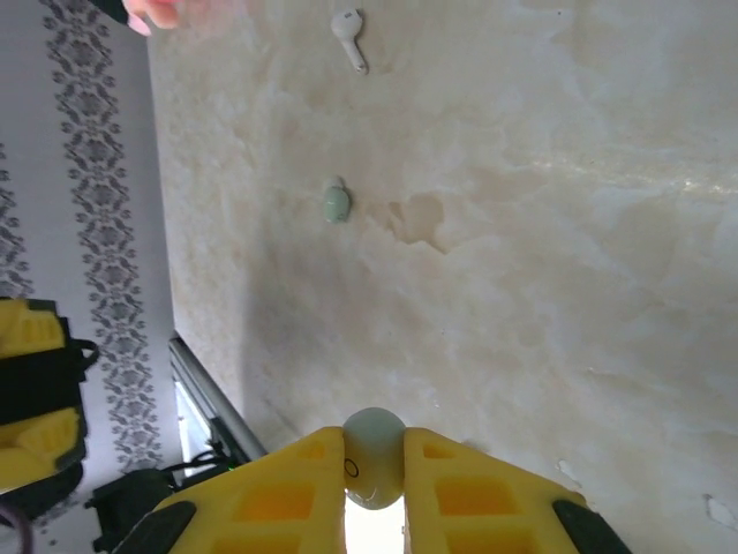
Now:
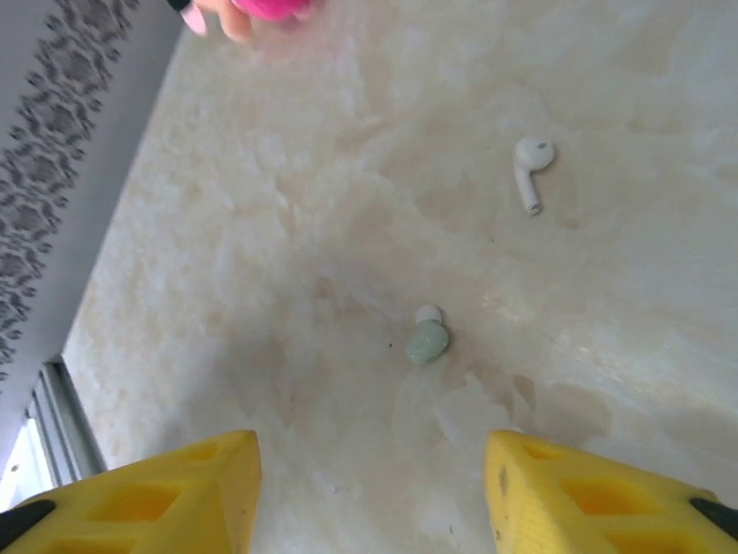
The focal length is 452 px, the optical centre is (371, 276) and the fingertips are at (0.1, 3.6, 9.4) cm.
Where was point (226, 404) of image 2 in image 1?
[263, 313]
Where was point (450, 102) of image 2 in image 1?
[300, 6]
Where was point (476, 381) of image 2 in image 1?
[372, 220]
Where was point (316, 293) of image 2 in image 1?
[279, 204]
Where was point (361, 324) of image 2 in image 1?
[307, 214]
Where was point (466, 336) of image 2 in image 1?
[359, 190]
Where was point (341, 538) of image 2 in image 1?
[342, 372]
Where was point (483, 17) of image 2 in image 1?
out of view
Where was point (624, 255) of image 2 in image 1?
[418, 77]
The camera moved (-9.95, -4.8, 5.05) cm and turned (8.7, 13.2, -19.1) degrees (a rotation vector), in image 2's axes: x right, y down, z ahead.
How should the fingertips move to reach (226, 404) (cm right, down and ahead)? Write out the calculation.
In image 1: (263, 313)
Lens distortion: small
Without the rotation = (263, 313) rotated by (-8.7, -13.2, 19.1) degrees = (123, 328)
Parallax in x = 123 - 226 = -103 px
Pixels from centre = 123 - 371 = -248 px
Depth = (focal length * move right - pixels from centre * move ahead) / parallax = (452 * (-9.95) - (-248) * 5.05) / (-103) = (-4497.4 - (-1252.4)) / (-103) = -3245 / (-103) = 31.5 cm
Right of the camera = (x - centre x) * depth / focal length = (226 - 371) * 31.5 / 452 = -10.1 cm
Down from the camera = (y - centre y) * depth / focal length = (404 - 276) * 31.5 / 452 = 8.9 cm
Offset = (right, down, depth) - fingertips = (-10.1, 8.9, 31.5) - (0.1, 3.6, 9.4) = (-10.2, 5.3, 22.1) cm
Between the fingers? no
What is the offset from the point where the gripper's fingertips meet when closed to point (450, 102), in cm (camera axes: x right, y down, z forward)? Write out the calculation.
In image 1: (300, 6)
Lens distortion: small
Without the rotation = (300, 6) rotated by (-8.7, -13.2, 19.1) degrees = (280, 58)
Parallax in x = 280 - 450 = -170 px
Pixels from centre = 280 - 371 = -91 px
Depth = (focal length * move right - pixels from centre * move ahead) / parallax = (452 * (-9.95) - (-91) * 5.05) / (-170) = (-4497.4 - (-459.55)) / (-170) = -4037.85 / (-170) = 23.8 cm
Right of the camera = (x - centre x) * depth / focal length = (450 - 371) * 23.8 / 452 = 4.2 cm
Down from the camera = (y - centre y) * depth / focal length = (102 - 276) * 23.8 / 452 = -9.2 cm
Offset = (right, down, depth) - fingertips = (4.2, -9.2, 23.8) - (0.1, 3.6, 9.4) = (4.1, -12.8, 14.4) cm
Between the fingers? no
